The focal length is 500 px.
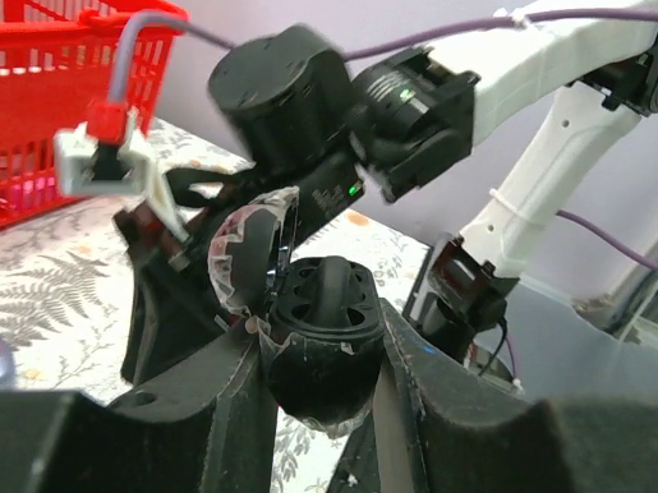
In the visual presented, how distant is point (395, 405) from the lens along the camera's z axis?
72mm

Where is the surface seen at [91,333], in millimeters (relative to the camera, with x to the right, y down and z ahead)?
(-228, 84, 479)

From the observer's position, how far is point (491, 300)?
1.728 ft

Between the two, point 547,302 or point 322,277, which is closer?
point 322,277

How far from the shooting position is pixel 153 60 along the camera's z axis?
59.4 centimetres

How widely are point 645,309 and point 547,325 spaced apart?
172 mm

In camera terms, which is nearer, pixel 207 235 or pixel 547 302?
pixel 207 235

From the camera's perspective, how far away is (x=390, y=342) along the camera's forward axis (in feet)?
0.35

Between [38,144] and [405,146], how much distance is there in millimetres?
416

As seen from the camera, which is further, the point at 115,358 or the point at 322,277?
the point at 115,358

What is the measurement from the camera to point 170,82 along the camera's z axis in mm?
902

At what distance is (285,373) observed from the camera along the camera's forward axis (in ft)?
0.29

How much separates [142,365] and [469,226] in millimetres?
357

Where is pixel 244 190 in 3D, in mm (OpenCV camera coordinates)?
(-50, -33, 300)

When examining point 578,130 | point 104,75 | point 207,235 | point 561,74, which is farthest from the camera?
point 104,75

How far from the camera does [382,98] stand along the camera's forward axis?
1.042 feet

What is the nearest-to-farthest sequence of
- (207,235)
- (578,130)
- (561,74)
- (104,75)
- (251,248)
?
(251,248), (207,235), (561,74), (578,130), (104,75)

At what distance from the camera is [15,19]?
2.288 ft

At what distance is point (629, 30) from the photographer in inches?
14.36

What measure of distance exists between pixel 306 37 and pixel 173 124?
2.429ft

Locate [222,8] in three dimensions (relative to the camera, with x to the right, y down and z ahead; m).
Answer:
(-0.172, -0.387, 0.809)

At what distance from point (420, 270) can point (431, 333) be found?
180 mm

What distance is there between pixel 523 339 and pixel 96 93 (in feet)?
2.04
